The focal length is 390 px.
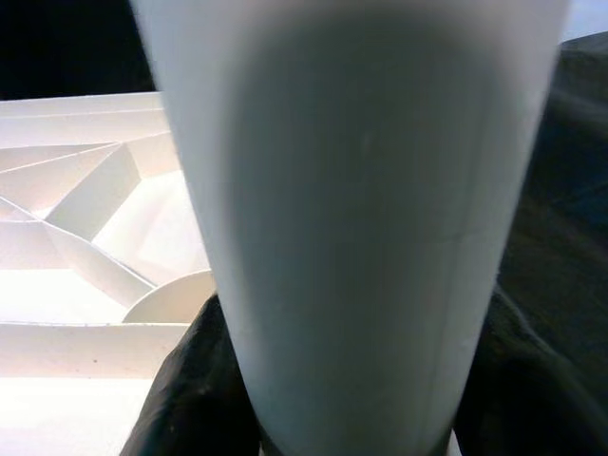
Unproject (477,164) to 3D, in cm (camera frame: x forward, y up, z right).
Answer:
(4.8, 0.7, 2.2)

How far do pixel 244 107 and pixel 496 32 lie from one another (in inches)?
1.13

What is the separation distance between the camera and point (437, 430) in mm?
60

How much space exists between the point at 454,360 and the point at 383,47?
0.043m

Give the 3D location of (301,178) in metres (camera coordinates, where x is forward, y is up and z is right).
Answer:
(0.047, 0.006, 0.000)

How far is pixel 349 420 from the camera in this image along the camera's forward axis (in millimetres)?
55

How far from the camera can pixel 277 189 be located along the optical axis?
4.9cm

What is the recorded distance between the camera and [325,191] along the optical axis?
0.156 ft

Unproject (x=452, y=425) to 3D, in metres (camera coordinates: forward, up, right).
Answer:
(0.063, -0.033, 0.024)

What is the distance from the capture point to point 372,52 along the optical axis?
4.0 cm

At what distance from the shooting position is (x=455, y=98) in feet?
0.143

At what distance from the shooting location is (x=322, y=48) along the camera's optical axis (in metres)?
0.040

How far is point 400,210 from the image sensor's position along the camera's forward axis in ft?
0.160

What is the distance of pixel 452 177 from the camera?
48mm

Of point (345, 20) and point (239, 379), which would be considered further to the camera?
point (239, 379)

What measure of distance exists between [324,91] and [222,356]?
0.043 metres
